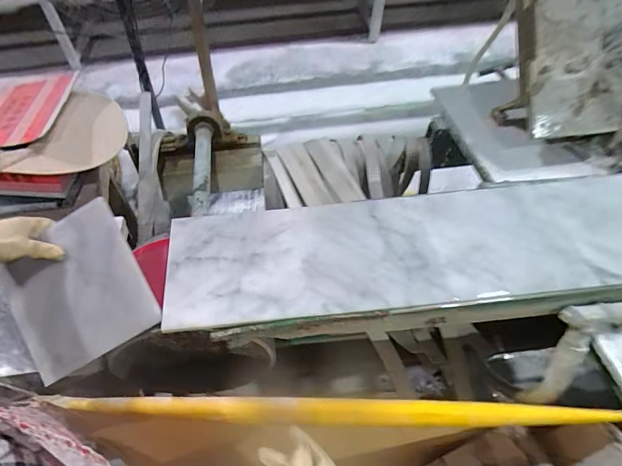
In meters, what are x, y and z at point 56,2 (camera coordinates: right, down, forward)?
(-1.357, -1.227, 1.924)

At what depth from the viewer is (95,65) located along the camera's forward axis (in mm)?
2087

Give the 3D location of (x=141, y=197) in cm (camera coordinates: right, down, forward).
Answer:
(-46.3, -9.7, 99.5)

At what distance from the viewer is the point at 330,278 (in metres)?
0.560

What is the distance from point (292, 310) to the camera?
51.9 cm

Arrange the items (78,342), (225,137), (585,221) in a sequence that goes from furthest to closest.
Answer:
(225,137), (585,221), (78,342)

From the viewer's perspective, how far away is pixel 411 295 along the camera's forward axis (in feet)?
1.809

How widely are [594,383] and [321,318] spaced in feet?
1.336

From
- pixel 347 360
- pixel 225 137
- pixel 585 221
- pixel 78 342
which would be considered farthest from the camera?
pixel 225 137

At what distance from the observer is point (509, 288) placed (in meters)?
0.563

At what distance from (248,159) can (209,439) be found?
2.510 ft

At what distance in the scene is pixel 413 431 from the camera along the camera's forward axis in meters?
0.720

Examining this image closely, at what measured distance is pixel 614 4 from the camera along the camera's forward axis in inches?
33.14

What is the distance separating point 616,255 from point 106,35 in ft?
7.487

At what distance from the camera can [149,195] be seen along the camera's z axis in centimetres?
102.1

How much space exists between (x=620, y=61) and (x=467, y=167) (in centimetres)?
57.3

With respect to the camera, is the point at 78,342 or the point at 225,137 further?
the point at 225,137

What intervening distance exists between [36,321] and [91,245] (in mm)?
132

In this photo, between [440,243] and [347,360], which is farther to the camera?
[347,360]

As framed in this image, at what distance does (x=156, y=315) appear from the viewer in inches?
20.09

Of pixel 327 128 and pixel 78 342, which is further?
pixel 327 128

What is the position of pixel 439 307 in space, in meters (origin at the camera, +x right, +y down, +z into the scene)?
(0.174, 0.103, 0.547)

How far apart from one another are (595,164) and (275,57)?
1853 mm
